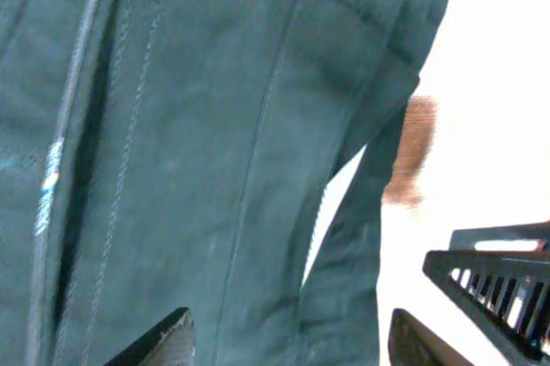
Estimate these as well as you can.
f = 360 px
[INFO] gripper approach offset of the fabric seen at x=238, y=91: 11 cm
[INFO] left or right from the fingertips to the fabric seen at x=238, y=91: left
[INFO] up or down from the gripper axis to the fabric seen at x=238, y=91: up
